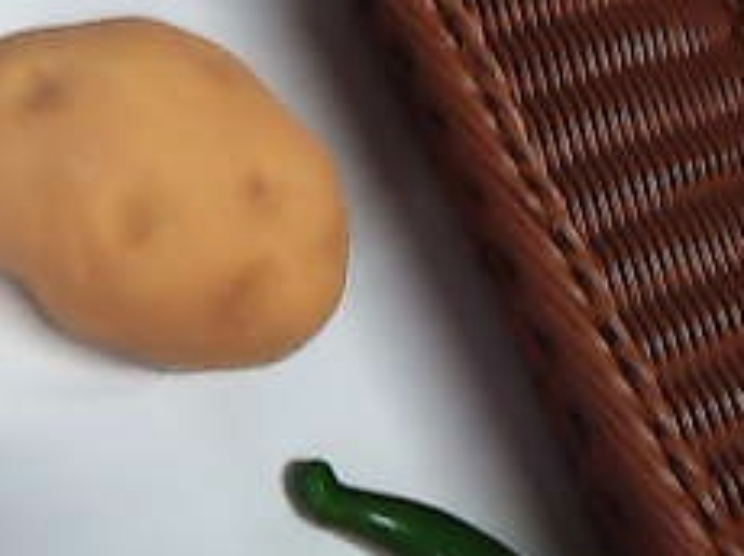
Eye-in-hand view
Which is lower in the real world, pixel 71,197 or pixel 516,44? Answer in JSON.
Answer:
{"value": "pixel 516,44"}
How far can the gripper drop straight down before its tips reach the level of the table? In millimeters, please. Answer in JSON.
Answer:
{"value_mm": 190}
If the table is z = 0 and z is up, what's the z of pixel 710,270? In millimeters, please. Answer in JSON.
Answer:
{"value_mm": 16}
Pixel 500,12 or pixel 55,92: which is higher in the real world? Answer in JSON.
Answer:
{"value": "pixel 55,92"}
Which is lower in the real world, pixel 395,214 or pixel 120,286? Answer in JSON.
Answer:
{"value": "pixel 395,214"}
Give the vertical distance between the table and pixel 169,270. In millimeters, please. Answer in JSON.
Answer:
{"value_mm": 49}
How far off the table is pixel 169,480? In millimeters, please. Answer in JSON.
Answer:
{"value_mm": 0}
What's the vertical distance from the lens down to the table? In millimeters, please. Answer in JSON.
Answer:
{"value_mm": 302}
